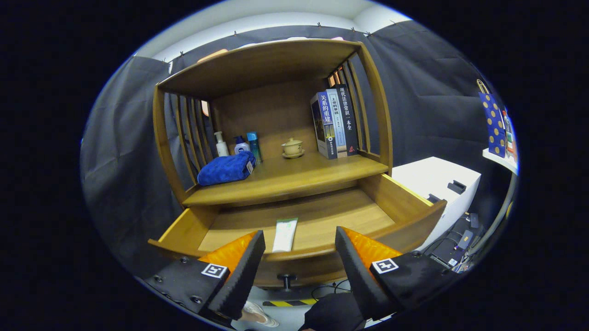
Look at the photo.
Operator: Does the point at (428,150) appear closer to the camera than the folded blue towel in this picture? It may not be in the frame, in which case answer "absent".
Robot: no
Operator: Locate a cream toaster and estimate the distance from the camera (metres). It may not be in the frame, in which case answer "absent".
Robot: absent
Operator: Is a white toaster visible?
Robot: no
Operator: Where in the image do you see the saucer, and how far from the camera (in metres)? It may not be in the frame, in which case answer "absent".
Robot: (293,156), 0.618 metres
